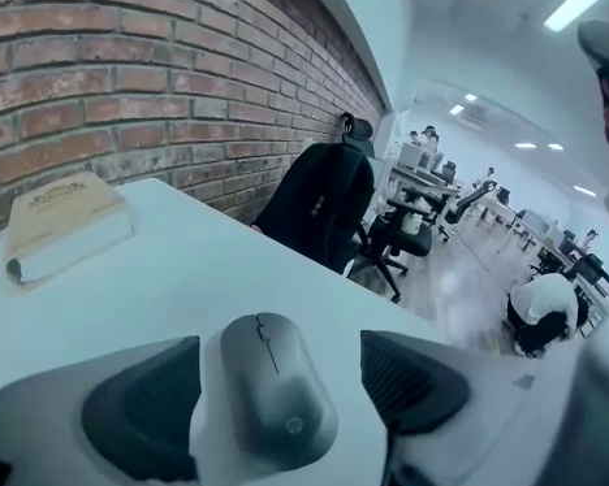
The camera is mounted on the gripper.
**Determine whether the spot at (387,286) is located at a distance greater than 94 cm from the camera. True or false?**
true

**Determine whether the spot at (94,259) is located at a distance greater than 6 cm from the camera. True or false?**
true

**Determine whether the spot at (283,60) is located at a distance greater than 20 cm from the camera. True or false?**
true

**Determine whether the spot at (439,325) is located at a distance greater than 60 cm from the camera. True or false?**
true

